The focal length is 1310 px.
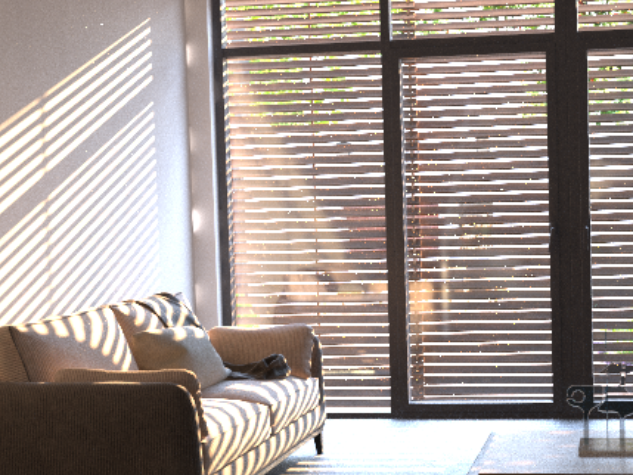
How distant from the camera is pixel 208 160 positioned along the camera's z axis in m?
8.52

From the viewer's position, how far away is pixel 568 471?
4943 millimetres

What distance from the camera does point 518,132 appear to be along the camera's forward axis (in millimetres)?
8233

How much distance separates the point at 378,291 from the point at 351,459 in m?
1.69

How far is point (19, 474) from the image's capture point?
17.1ft

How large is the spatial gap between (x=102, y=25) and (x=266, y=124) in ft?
5.55

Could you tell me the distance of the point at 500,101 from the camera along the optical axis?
826 cm

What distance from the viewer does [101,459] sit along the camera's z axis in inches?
202

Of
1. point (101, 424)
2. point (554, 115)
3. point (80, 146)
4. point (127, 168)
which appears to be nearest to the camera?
point (101, 424)

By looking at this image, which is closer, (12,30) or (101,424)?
(101,424)

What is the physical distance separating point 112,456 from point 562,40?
170 inches

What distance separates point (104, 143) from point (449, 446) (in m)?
2.52

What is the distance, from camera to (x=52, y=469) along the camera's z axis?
16.9 ft

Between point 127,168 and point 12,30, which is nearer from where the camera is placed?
point 12,30

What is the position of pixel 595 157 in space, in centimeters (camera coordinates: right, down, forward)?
(175, -51, 813)

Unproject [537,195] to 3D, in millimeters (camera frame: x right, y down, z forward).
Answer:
(1402, -267, 8213)

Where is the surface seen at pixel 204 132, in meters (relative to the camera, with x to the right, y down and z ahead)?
(-0.71, -0.67, 8.52)

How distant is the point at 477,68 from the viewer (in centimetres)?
828

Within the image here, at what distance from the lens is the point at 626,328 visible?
8.11 m

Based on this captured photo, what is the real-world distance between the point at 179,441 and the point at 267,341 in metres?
2.02

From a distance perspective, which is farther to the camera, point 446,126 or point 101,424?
point 446,126

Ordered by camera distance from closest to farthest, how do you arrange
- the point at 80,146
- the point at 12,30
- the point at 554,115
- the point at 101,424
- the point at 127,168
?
the point at 101,424, the point at 12,30, the point at 80,146, the point at 127,168, the point at 554,115

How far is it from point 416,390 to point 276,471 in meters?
1.87
